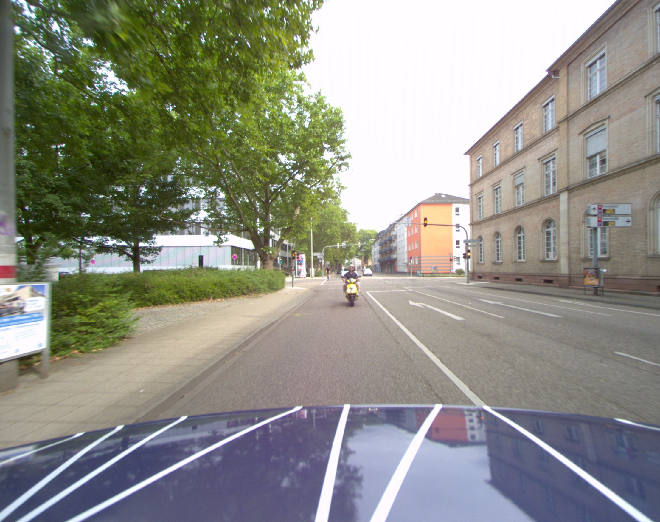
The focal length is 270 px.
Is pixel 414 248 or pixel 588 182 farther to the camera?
pixel 414 248

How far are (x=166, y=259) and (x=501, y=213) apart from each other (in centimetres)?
4572

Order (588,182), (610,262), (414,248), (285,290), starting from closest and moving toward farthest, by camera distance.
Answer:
(610,262) < (588,182) < (285,290) < (414,248)

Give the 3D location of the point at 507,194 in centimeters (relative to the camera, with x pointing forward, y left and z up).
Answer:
(2158, -1472, 547)

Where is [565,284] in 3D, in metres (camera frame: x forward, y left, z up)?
(15.05, -13.94, -1.38)

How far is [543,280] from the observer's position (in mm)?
17338

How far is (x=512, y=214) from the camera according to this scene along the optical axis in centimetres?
2082

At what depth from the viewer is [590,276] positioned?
11.8 m

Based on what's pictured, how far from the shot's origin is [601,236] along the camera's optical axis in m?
13.3

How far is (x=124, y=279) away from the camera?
46.2 feet

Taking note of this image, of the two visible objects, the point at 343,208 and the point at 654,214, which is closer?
the point at 654,214

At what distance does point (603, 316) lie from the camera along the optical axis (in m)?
7.65

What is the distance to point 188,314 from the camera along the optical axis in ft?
33.5

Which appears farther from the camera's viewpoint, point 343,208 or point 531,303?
point 343,208

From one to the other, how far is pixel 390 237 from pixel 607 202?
58823 millimetres

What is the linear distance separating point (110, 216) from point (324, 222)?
3358 centimetres

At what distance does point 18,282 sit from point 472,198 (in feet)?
106

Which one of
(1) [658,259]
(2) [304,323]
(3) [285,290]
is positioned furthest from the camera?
(3) [285,290]

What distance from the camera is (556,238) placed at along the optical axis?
16.9m

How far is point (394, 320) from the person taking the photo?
8344 mm

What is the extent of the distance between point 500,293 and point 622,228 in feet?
21.1

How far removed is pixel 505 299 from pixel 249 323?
11290mm

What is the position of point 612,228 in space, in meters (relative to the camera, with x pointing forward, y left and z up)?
(11.36, -12.70, 1.44)
